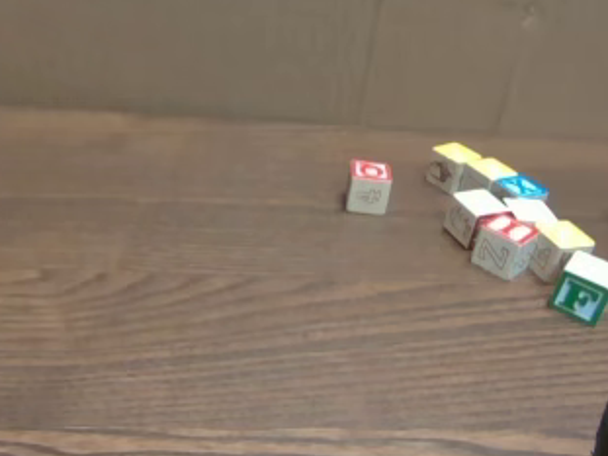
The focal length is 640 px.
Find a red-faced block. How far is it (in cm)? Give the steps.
Pixel: (368, 186)
Edges: (365, 214), (373, 160)
Size in the image = √((373 − 365)² + (214 − 160)²) = 55 px
True size ≈ 4.1 cm
Depth = focal length × true size / size in the image = 640 × 4.1 / 55 = 47.7 cm
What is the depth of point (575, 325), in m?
0.39
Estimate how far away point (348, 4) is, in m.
0.57
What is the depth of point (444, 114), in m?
0.63
